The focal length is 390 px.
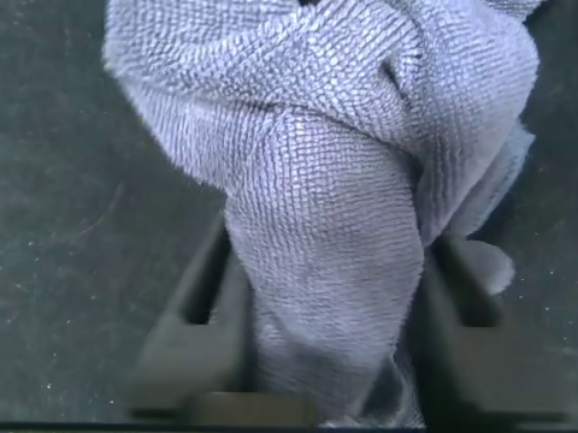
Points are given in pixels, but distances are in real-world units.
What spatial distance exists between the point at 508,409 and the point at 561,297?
0.10 meters

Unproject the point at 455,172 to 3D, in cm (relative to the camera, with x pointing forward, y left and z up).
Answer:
(8.4, -3.6, 1.0)

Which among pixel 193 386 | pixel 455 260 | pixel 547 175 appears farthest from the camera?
pixel 547 175

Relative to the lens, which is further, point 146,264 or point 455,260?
point 146,264

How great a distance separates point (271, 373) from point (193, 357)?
0.071 ft

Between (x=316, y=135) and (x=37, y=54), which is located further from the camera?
(x=37, y=54)

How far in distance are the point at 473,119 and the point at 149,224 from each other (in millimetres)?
96

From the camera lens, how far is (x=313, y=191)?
2.86 inches

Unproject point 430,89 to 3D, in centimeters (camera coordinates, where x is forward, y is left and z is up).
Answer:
(7.4, -2.7, 2.4)

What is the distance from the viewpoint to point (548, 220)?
0.13m

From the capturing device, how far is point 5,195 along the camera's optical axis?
4.64 inches

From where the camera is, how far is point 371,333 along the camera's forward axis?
8.2 cm

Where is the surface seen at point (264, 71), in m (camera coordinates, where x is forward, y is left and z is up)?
(0.071, 0.004, 0.026)

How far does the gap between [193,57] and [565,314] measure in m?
0.15

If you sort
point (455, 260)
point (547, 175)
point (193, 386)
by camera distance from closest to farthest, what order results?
point (193, 386) → point (455, 260) → point (547, 175)

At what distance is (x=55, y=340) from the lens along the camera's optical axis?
0.14 metres

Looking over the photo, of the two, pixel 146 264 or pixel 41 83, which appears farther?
pixel 146 264

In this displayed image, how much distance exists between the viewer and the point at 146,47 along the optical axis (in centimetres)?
7.4

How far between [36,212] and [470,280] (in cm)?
12.5

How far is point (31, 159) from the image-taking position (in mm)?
114

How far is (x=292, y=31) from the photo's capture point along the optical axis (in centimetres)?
7.1

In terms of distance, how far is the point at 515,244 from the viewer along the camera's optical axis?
0.13 m

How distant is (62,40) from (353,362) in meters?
0.11
